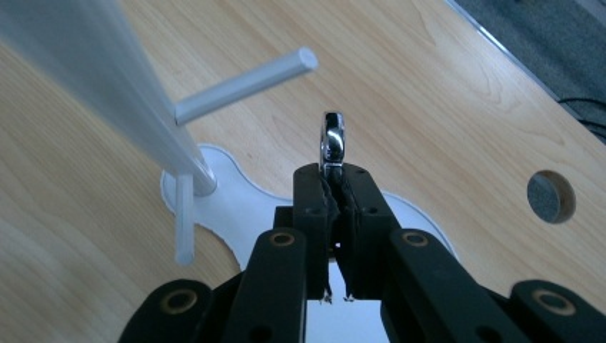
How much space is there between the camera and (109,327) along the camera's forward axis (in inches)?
8.27

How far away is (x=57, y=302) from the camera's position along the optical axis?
209 millimetres

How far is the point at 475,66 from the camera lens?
0.975ft

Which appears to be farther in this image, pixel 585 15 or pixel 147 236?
pixel 585 15

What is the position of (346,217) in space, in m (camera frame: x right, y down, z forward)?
(0.012, 0.013, 0.087)

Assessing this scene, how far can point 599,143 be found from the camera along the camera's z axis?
30.0 centimetres

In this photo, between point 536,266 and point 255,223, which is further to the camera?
point 536,266

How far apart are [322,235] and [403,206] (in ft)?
0.605

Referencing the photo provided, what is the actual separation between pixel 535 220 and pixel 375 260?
10.63 inches

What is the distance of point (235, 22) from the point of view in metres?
0.271

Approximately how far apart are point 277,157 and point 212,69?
0.093 metres

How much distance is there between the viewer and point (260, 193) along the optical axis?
0.760 ft

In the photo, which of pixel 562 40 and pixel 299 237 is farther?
pixel 562 40

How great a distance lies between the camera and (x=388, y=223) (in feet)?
0.256

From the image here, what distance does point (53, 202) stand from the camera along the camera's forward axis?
0.727ft

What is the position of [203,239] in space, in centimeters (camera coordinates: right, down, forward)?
(-7.3, 5.1, 23.1)

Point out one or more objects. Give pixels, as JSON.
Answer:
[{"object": "small shiny metal ring", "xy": [332, 142]}]
